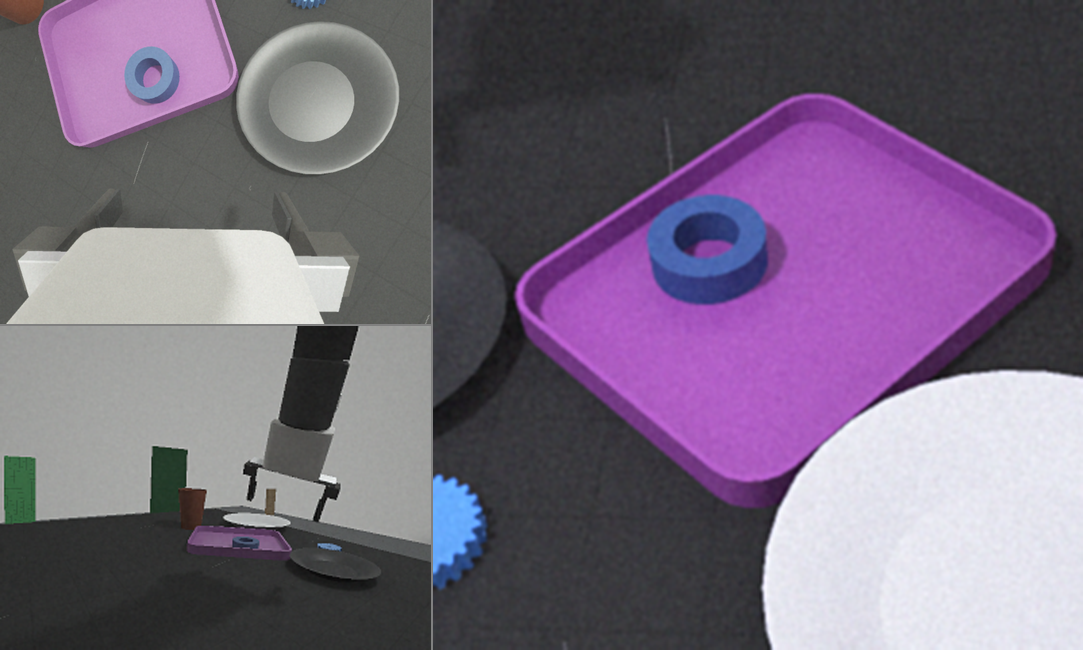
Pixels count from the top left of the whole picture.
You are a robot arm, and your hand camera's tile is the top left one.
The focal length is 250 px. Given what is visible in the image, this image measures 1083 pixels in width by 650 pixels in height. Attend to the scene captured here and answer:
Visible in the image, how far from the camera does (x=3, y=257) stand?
1.061 feet

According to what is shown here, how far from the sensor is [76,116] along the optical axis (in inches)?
12.02

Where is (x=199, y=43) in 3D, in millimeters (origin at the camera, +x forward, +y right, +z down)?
(276, -18, -131)

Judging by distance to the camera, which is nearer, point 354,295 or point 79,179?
point 354,295

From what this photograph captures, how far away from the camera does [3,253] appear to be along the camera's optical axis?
0.323 m

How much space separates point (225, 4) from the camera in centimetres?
27.5

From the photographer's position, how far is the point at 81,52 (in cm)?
30.7

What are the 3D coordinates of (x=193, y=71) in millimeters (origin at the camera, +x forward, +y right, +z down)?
(277, -24, -101)

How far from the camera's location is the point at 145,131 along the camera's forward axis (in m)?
0.289

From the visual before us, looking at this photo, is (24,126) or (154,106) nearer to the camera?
(154,106)

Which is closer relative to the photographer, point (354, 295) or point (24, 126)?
point (354, 295)

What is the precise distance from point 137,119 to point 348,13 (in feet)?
0.810

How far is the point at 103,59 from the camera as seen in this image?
0.986ft

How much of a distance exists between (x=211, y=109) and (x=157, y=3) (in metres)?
0.141

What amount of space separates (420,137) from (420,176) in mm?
35

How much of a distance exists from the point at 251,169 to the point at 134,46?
0.198m

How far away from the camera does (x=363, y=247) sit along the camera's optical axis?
238mm
